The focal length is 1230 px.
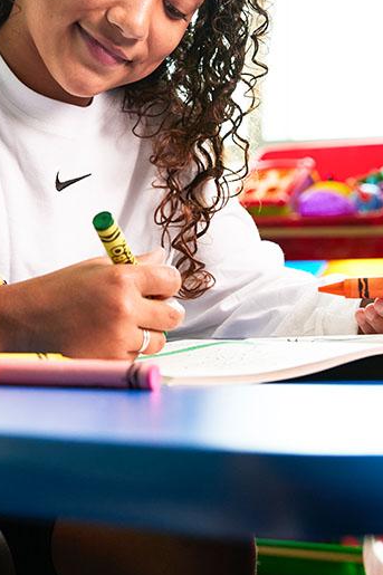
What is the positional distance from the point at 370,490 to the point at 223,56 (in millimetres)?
1195

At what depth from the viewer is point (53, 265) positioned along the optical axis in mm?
1222

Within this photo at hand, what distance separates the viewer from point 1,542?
83 cm

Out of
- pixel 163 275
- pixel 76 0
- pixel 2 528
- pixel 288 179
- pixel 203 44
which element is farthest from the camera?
pixel 288 179

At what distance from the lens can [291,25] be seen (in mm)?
3473

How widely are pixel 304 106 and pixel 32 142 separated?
2.29m

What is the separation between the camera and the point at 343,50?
3.39 meters

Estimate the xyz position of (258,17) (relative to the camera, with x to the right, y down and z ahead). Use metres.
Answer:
(0.08, -0.34, 1.53)

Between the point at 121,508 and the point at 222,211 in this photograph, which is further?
the point at 222,211

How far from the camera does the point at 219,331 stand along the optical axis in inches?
50.4

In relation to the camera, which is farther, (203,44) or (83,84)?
(203,44)

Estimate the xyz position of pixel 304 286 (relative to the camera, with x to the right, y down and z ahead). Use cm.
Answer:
(11, 0, 125)

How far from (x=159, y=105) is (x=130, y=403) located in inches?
36.6

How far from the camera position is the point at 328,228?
2.91 m

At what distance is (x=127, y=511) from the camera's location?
1.10ft

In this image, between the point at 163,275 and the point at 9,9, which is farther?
the point at 9,9

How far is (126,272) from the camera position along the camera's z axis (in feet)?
2.33

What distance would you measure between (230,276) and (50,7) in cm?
34

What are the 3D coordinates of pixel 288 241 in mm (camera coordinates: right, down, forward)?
(242, -115, 3077)

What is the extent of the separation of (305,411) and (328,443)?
0.11 m

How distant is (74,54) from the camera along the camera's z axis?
1222mm

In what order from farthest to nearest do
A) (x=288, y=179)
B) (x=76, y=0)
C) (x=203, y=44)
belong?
(x=288, y=179) > (x=203, y=44) > (x=76, y=0)

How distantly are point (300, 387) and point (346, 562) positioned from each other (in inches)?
80.9
